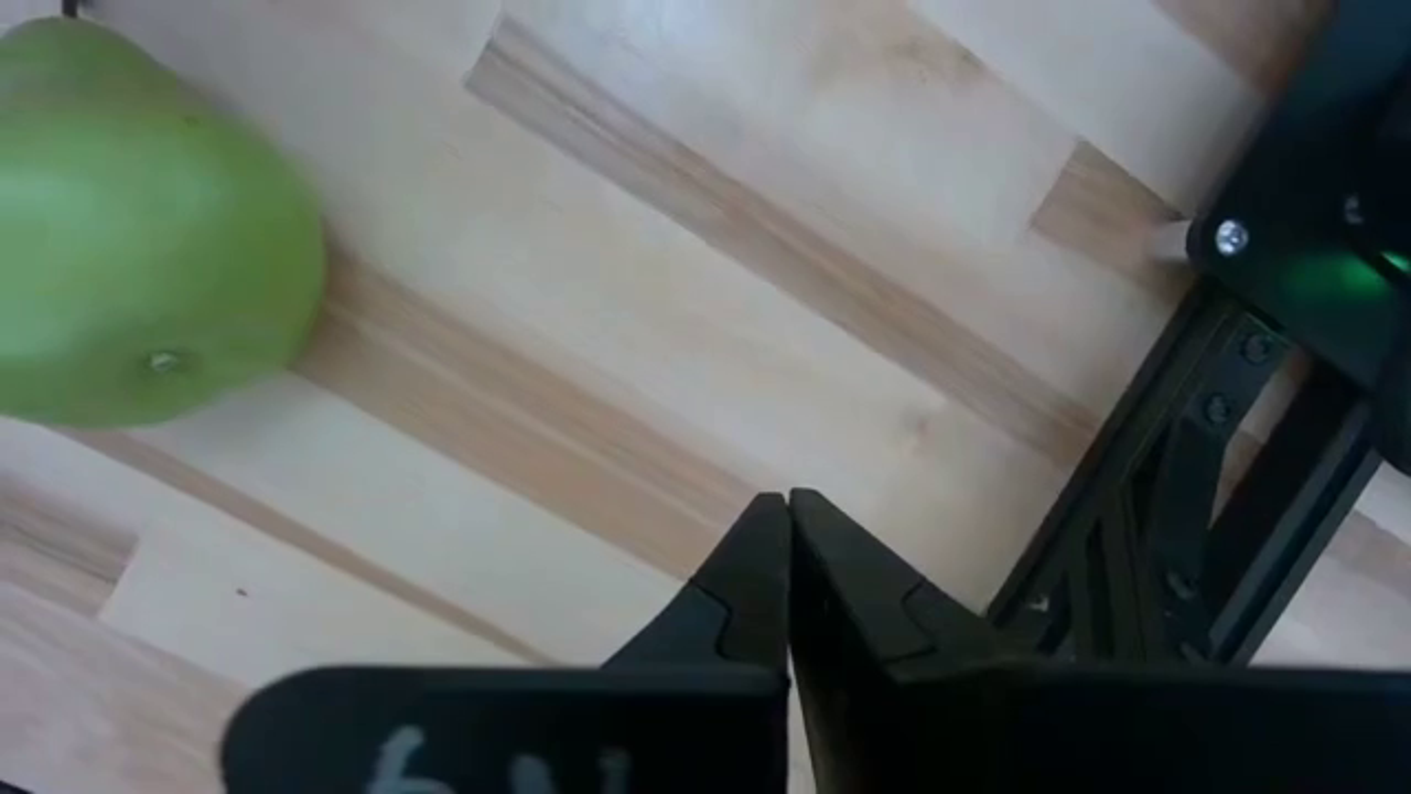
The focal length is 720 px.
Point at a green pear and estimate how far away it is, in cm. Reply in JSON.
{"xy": [159, 212], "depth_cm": 13.2}
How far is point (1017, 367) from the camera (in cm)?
22.0
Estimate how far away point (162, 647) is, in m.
0.199
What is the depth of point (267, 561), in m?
0.200
